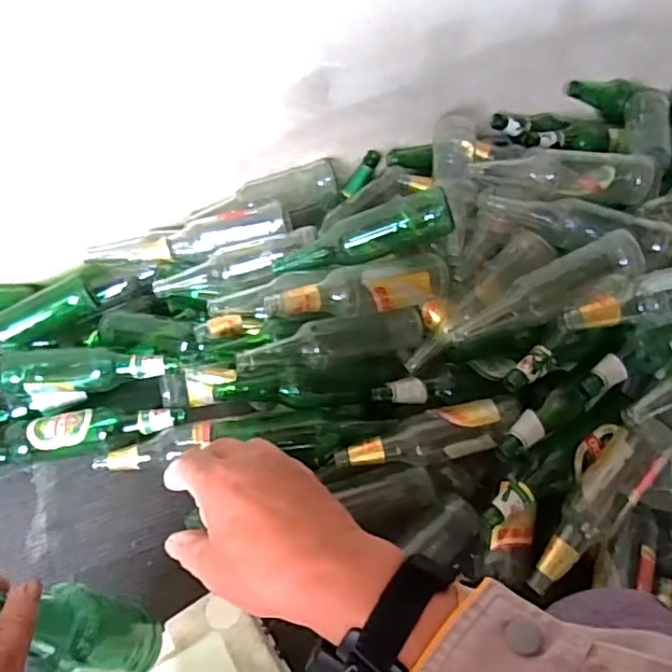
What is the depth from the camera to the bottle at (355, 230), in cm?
88.2
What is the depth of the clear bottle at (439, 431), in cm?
84.5
